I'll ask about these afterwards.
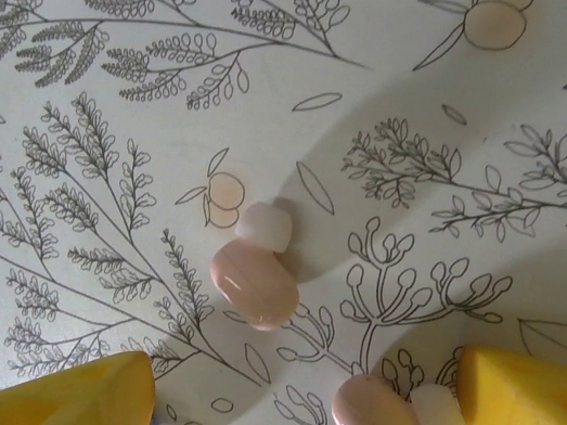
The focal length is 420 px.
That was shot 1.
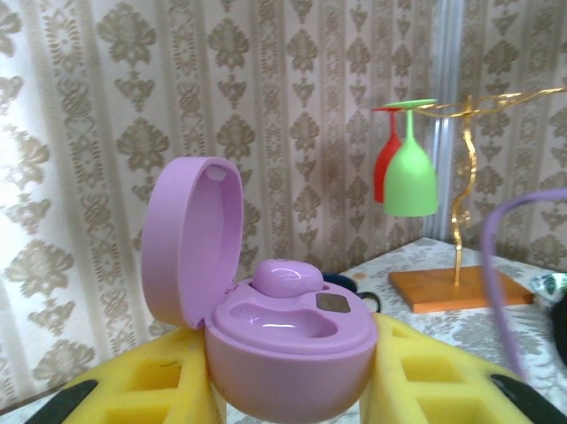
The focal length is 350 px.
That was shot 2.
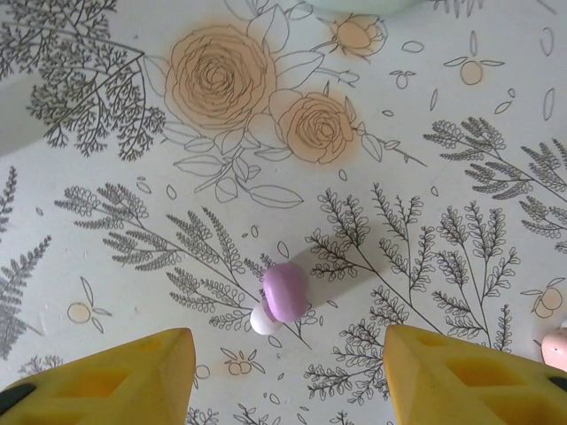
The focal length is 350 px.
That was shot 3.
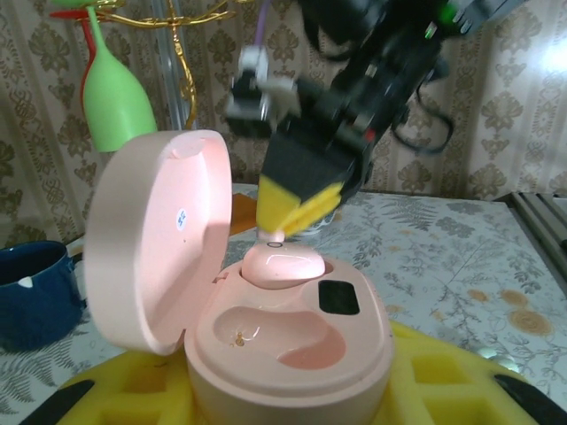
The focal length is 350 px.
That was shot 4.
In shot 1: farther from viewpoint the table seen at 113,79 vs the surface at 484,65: the table seen at 113,79
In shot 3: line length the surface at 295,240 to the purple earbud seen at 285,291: 0.021 metres
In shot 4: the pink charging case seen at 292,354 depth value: 0.062 metres
